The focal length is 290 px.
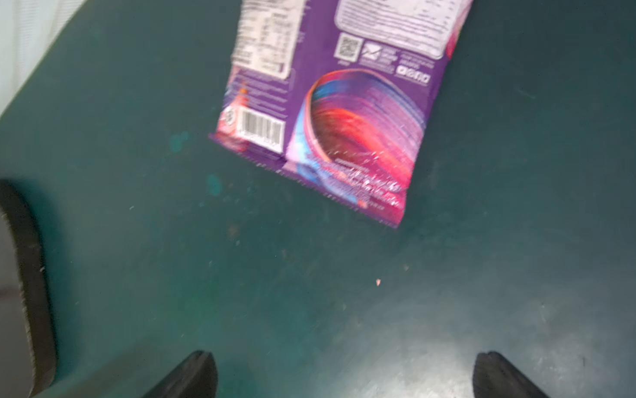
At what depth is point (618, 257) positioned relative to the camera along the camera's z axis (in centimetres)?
13.8

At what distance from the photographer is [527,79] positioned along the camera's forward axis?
146mm

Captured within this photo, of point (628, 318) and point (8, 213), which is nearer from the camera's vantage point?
point (628, 318)

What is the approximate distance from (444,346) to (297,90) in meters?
0.169

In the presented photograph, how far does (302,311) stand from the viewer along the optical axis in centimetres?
21.0

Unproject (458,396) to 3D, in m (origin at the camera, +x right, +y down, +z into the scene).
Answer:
(0.088, 0.116, 0.175)

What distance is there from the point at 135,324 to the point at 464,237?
0.287 m

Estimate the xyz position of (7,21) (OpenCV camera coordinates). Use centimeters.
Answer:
(-25.3, -13.5, 26.1)

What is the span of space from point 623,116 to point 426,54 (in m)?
0.100

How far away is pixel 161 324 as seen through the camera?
0.865 feet

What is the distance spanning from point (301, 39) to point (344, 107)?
0.043 meters

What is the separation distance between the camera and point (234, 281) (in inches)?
9.03

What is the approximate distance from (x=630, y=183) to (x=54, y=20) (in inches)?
16.73

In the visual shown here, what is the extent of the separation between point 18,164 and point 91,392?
0.226m

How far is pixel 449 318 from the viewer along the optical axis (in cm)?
17.2

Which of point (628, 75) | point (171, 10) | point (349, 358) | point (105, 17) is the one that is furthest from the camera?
point (105, 17)

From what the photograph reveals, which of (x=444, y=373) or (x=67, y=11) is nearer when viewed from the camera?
(x=444, y=373)

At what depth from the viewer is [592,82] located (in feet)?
0.444

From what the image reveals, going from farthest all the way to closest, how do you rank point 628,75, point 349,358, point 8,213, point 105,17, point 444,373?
point 8,213 → point 105,17 → point 349,358 → point 444,373 → point 628,75

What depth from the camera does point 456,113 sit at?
16.0 centimetres

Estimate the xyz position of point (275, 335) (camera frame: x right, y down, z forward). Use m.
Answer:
(-0.031, 0.096, 0.221)

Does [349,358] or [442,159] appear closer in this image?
[442,159]

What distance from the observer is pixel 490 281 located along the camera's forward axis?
0.529 feet
